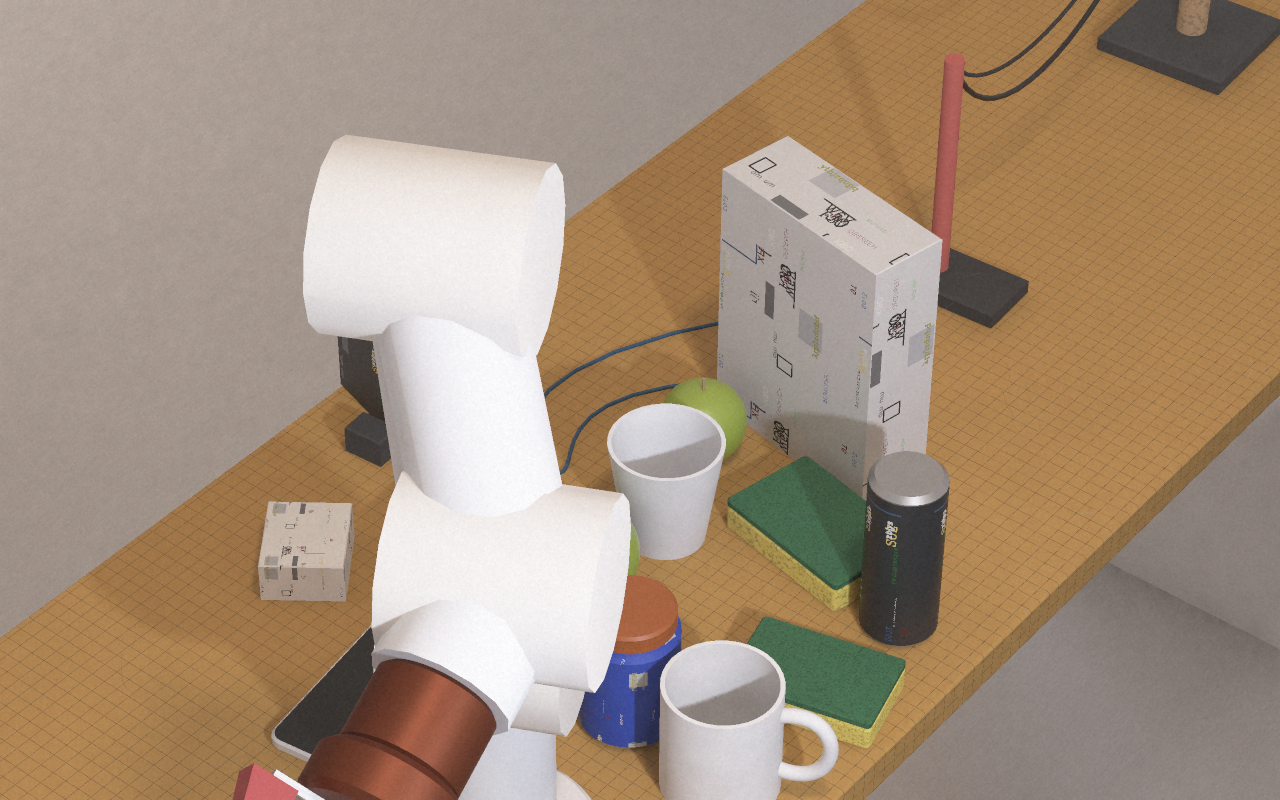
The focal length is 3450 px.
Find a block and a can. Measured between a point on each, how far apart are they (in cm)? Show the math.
Block: pixel (368, 439), depth ≈ 242.7 cm
Can: pixel (903, 548), depth ≈ 223.9 cm
Difference across the image ≈ 36.8 cm
Depth difference = 242.7 - 223.9 = 18.8 cm
Distance = √(difference across the image² + depth difference²) = √(36.8² + 18.8²) = 41.3 cm
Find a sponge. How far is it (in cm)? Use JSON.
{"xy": [805, 528], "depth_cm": 235.2}
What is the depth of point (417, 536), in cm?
170.9
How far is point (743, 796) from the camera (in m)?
2.16
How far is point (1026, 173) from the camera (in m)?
2.71
